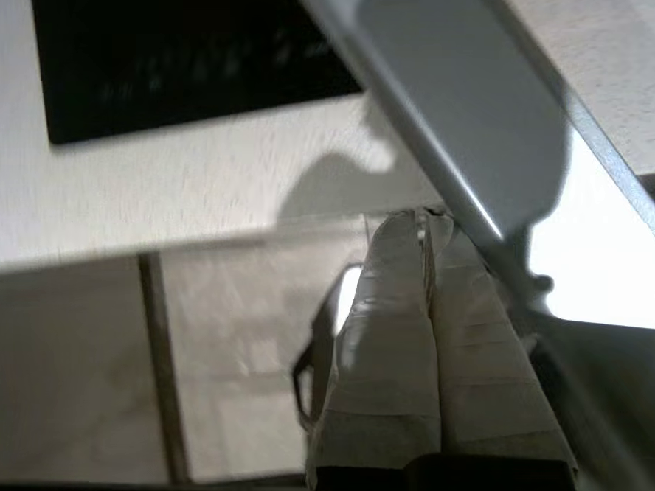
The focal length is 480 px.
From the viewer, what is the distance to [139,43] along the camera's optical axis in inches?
17.11

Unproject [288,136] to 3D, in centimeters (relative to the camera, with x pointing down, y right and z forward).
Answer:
(-9.1, -3.2, 40.5)

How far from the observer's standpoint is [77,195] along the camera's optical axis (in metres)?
0.460

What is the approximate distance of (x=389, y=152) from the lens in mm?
383

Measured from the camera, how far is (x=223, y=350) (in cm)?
125.6

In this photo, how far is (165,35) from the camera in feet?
1.402

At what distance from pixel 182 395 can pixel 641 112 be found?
1.255m

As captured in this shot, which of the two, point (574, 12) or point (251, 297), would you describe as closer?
point (574, 12)

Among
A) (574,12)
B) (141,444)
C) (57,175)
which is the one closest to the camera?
(574,12)

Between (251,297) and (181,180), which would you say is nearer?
(181,180)

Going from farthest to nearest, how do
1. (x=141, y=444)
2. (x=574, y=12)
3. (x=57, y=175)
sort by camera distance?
(x=141, y=444)
(x=57, y=175)
(x=574, y=12)

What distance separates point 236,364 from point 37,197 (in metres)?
0.858

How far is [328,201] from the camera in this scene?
1.300 ft

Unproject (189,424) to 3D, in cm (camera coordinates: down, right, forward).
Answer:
(48.4, -36.9, 131.2)

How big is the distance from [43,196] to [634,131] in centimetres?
51.4

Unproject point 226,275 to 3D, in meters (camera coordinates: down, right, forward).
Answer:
(0.076, -0.253, 1.229)

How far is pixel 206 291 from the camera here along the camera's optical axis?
124.6 centimetres

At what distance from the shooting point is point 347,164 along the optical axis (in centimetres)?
39.2

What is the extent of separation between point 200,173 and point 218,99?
0.065 metres

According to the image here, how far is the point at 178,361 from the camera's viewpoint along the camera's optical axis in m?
1.288

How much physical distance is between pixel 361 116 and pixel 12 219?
349 millimetres

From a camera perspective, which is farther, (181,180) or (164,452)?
(164,452)

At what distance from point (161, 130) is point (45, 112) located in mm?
121
